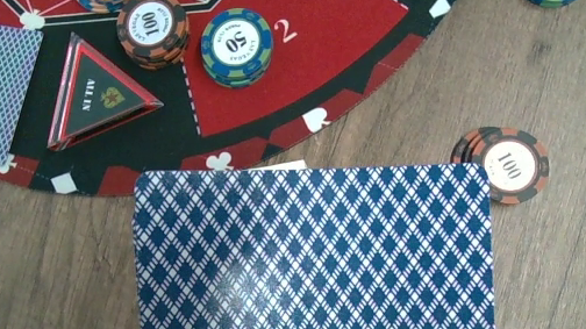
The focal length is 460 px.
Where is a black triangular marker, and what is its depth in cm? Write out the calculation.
Pixel: (98, 95)
Edge pixels: (51, 149), (116, 69)
Size in pixels = √((116 - 51)² + (149 - 69)²) = 103 px
True size ≈ 6.0 cm
Distance from the camera = focal length × true size / size in pixels = 460 × 6.0 / 103 = 26.8 cm
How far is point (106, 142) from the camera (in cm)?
26.5
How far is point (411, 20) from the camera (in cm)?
25.7
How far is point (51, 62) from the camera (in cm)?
27.4
